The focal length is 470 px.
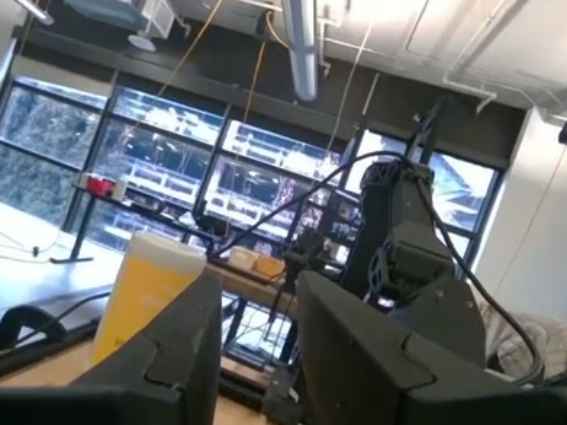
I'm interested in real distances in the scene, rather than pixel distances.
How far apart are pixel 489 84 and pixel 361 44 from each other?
3.797ft

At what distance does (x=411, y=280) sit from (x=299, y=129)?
431.1 centimetres

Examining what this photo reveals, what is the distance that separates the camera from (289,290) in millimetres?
2102

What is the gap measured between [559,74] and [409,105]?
3.839ft

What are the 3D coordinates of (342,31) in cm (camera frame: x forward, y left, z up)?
(412.9, -49.7, 156.2)

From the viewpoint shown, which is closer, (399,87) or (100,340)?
(100,340)

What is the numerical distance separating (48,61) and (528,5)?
14.808 feet

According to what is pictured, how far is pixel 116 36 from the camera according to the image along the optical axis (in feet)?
16.069

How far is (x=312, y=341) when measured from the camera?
93 mm

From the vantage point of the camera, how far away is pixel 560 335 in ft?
11.098

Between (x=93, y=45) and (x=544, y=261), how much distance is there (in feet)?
15.922

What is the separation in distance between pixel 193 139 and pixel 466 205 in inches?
104.08

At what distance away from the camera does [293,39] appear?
12.147 feet

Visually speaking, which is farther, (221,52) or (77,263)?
(221,52)

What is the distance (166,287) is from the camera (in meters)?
0.544

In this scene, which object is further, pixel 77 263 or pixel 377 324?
pixel 77 263

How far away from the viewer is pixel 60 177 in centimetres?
474.9

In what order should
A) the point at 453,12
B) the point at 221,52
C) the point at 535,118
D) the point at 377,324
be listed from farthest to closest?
the point at 221,52 > the point at 535,118 > the point at 453,12 > the point at 377,324

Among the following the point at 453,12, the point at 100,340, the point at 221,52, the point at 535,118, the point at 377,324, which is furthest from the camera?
the point at 221,52

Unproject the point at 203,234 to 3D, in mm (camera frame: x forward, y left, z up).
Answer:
(4220, 733, -197)

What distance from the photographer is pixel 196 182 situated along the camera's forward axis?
4673 millimetres

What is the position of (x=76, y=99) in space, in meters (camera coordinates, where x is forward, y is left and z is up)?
(4.835, 2.245, 1.227)

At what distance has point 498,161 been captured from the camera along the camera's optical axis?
14.618 ft
